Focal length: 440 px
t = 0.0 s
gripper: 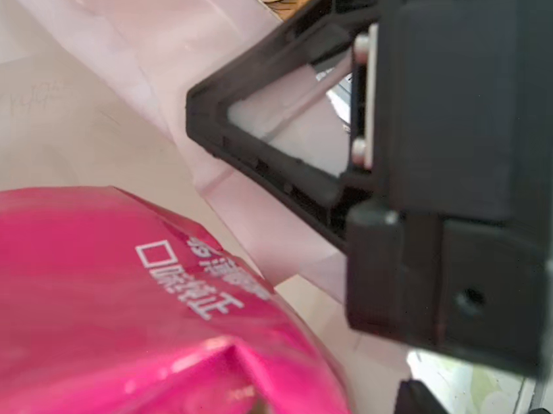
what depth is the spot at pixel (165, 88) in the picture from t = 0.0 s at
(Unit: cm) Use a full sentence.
The z-distance from the camera to the spot at pixel (165, 88) in the picture from t = 0.0 s is 15.0 cm.
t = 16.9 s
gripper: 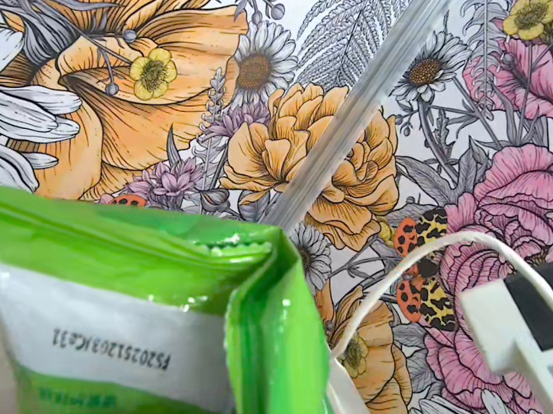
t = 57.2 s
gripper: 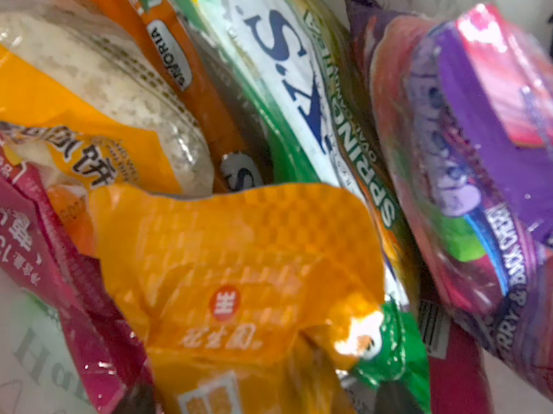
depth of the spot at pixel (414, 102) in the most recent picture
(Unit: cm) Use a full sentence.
The z-distance from the camera to the spot at pixel (414, 102) in the most recent picture is 9.5 cm.
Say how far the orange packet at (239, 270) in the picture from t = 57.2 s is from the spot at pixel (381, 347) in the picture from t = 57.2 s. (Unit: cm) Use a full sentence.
The spot at pixel (381, 347) in the picture from t = 57.2 s lies at a distance from the orange packet at (239, 270) in the picture from t = 57.2 s of about 4.2 cm.
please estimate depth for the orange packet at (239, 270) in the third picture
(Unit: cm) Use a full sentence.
The camera sees the orange packet at (239, 270) in the third picture at a depth of 9.0 cm.
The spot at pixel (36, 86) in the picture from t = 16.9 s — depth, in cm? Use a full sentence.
The distance between the lens and the spot at pixel (36, 86) in the picture from t = 16.9 s is 46.5 cm.
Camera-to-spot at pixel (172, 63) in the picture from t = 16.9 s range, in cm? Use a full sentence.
The spot at pixel (172, 63) in the picture from t = 16.9 s lies at roughly 52.8 cm from the camera.
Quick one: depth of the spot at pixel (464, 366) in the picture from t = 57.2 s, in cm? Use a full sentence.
Along the camera's viewing axis, the spot at pixel (464, 366) in the picture from t = 57.2 s is 14.7 cm out.
